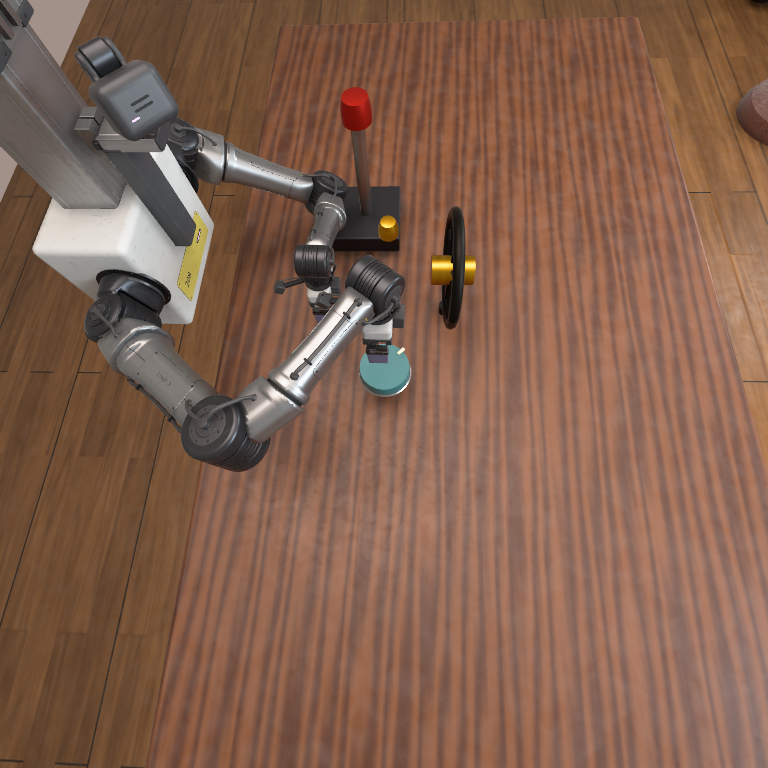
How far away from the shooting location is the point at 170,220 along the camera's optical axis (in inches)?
32.77

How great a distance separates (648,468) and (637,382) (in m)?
0.223

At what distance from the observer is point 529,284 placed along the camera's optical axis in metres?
1.207

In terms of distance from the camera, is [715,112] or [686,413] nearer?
[686,413]

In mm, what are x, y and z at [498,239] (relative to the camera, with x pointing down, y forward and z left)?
(-437, 1266, -346)

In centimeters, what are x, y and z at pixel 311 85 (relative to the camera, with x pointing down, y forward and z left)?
(-109.5, 153.6, 26.6)

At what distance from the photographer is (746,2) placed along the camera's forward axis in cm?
281.9

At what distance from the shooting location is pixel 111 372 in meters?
2.035

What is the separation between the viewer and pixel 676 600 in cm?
91.5

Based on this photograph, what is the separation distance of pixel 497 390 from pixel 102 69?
0.971m

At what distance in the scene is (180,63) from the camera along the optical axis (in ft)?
9.255

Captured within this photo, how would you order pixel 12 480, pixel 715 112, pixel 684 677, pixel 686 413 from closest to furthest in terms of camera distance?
pixel 684 677, pixel 686 413, pixel 12 480, pixel 715 112

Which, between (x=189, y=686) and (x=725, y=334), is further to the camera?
(x=725, y=334)

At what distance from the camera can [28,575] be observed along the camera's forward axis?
1.726 metres

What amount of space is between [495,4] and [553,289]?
2940 mm

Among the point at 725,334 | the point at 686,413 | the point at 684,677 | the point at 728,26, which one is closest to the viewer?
the point at 684,677

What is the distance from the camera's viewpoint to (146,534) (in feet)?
5.789

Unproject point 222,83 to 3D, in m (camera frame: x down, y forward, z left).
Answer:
(-1.962, 2.735, 1.055)

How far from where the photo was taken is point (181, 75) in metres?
2.778

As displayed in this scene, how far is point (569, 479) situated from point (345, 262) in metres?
0.856

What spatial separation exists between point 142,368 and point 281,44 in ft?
5.187

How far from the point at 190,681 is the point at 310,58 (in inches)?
78.73
